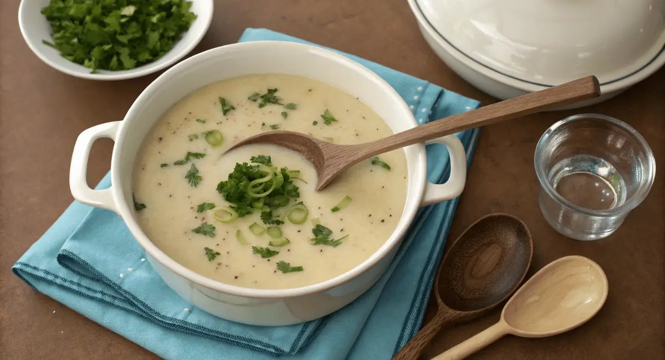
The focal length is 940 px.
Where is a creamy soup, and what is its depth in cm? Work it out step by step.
Location: (247, 239)
Opposite edges: (133, 175), (405, 193)
Size in the image = √((405 - 133)² + (193 - 175)²) = 273 px
Physical size ≈ 19.4 cm
Distance from the camera = focal length · physical size / size in the image = 940 · 19.4 / 273 = 66.8 cm
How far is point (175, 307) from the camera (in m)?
0.661
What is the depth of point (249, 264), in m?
0.637
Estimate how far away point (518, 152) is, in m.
0.774
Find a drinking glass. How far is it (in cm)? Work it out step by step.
Location: (591, 175)
Opposite edges: (567, 236), (614, 119)
Size in the image = √((614 - 567)² + (236 - 119)²) = 126 px
Physical size ≈ 9.7 cm
Distance from the camera = focal length · physical size / size in the image = 940 · 9.7 / 126 = 72.4 cm
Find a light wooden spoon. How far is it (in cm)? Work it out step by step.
Location: (426, 132)
Opposite edges: (232, 148), (599, 90)
Size in the image = √((599 - 232)² + (148 - 90)²) = 372 px
Physical size ≈ 25.2 cm
Distance from the camera = focal length · physical size / size in the image = 940 · 25.2 / 372 = 63.7 cm
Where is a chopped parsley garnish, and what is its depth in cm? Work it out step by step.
Location: (259, 187)
Opposite edges: (216, 187), (298, 189)
Size in the image = √((298 - 216)² + (189 - 187)²) = 82 px
Physical size ≈ 5.7 cm
Distance from the camera = focal length · physical size / size in the image = 940 · 5.7 / 82 = 65.3 cm
